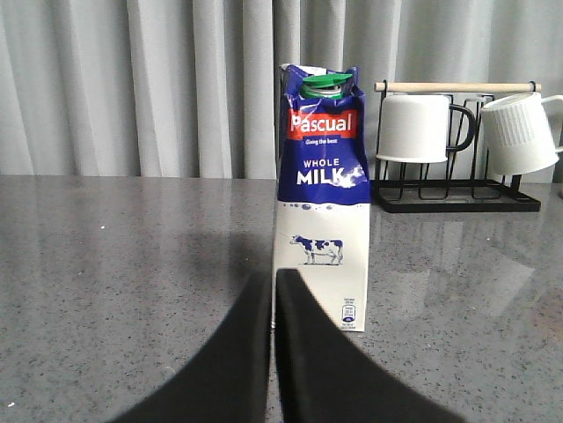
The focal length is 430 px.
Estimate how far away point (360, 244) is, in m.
0.319
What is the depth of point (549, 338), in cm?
33.9
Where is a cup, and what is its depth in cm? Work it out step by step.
Position in the image: (519, 140)
Edge pixels: (522, 93), (522, 174)
Span in pixels = 174 - 93 = 81 px
Physical span ≈ 11.1 cm
Depth = focal length · physical span / span in pixels = 430 · 11.1 / 81 = 58.9 cm
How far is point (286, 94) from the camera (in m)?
0.295
